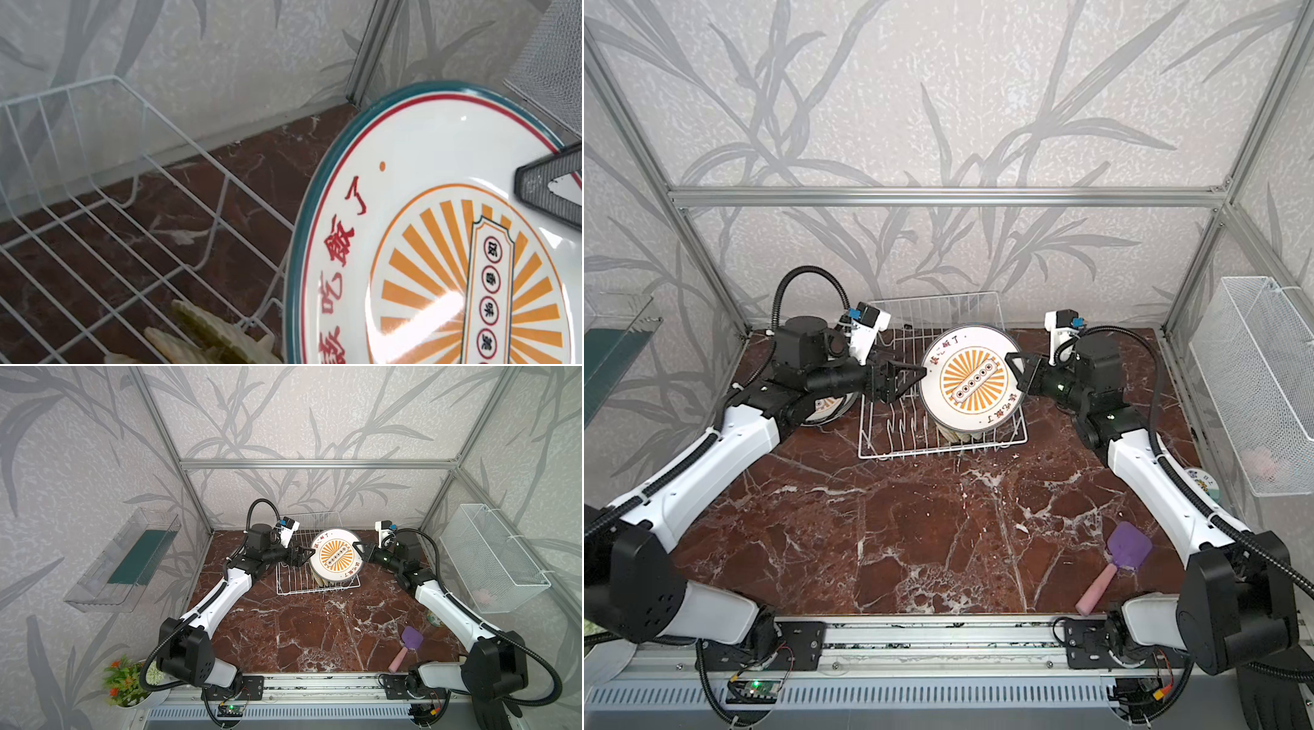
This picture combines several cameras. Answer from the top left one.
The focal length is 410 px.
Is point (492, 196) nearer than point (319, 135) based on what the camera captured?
Yes

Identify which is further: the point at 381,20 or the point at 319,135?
the point at 381,20

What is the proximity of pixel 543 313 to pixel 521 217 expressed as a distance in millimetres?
45

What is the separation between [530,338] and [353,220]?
10.8cm

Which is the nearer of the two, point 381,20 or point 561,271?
point 561,271

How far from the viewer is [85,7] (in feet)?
1.456

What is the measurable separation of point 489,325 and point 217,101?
1.744ft

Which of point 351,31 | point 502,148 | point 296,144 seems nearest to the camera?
point 502,148

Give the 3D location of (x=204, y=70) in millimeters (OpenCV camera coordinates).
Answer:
(-107, -132, 589)

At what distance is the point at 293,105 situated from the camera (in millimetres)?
769

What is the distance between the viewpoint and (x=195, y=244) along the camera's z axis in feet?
1.586

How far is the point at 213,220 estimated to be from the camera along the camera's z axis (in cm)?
51.6

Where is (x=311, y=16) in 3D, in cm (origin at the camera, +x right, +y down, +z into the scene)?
(3.9, -23.4, 67.7)

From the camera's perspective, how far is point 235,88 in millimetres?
649

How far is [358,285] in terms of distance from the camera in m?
0.147

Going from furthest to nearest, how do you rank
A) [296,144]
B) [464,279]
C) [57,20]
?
1. [296,144]
2. [57,20]
3. [464,279]

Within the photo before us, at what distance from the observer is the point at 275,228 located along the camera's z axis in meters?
0.532

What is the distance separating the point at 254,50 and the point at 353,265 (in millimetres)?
527

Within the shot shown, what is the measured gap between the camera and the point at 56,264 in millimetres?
428

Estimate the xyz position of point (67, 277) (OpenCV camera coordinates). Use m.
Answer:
(-0.209, 0.087, 0.420)

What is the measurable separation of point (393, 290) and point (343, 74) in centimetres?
71.9

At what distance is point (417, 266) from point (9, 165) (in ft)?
1.481

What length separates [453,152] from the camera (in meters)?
0.183
